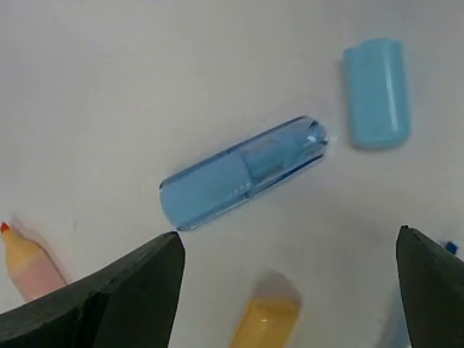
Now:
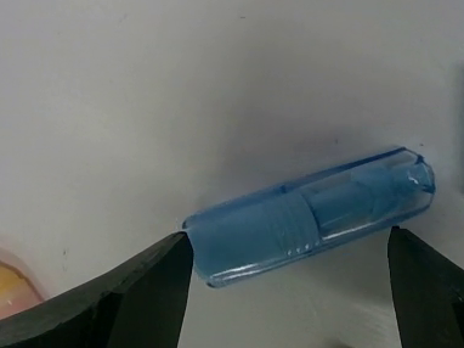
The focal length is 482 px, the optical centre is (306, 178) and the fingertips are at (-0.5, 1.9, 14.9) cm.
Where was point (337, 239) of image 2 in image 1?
[264, 185]
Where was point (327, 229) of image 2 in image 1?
[256, 177]
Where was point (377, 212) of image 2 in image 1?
[289, 161]
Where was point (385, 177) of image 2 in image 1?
[293, 136]
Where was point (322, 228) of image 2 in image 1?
[253, 177]
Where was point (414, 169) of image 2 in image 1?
[311, 130]
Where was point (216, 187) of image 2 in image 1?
[183, 157]
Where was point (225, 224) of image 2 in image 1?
[188, 181]
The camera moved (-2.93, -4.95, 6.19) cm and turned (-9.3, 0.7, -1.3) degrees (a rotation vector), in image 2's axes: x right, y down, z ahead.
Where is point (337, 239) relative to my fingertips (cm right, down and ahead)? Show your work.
In image 1: (264, 185)
Lens distortion: small
Without the rotation = (264, 185) rotated by (9.3, -0.7, 1.3) degrees = (258, 105)
Disparity in y = 105 - 239 = -134 px
Pixels from centre = 105 - 178 = -73 px
Depth = (focal length · move down - pixels from centre · move ahead) / disparity = (482 · (-4.95) - (-73) · 6.19) / (-134) = (-2385.9 - (-451.87)) / (-134) = -1934.03 / (-134) = 14.4 cm
Right of the camera = (x - centre x) · depth / focal length = (337 - 306) · 14.4 / 482 = 0.9 cm
Down from the camera = (y - centre y) · depth / focal length = (239 - 178) · 14.4 / 482 = 1.8 cm
Offset = (right, down, depth) - fingertips = (0.9, 1.8, 14.4) - (-0.5, 1.9, 14.9) = (1.4, -0.1, -0.5) cm
Between the fingers? yes
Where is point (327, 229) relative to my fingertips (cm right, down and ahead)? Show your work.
In image 1: (256, 177)
Lens distortion: small
Without the rotation = (256, 177) rotated by (9.3, -0.7, 1.3) degrees = (250, 97)
Disparity in y = 97 - 229 = -132 px
Pixels from centre = 97 - 178 = -81 px
Depth = (focal length · move down - pixels from centre · move ahead) / disparity = (482 · (-4.95) - (-81) · 6.19) / (-132) = (-2385.9 - (-501.39)) / (-132) = -1884.51 / (-132) = 14.3 cm
Right of the camera = (x - centre x) · depth / focal length = (327 - 306) · 14.3 / 482 = 0.6 cm
Down from the camera = (y - centre y) · depth / focal length = (229 - 178) · 14.3 / 482 = 1.5 cm
Offset = (right, down, depth) - fingertips = (0.6, 1.5, 14.3) - (-0.5, 1.9, 14.9) = (1.1, -0.4, -0.6) cm
Between the fingers? yes
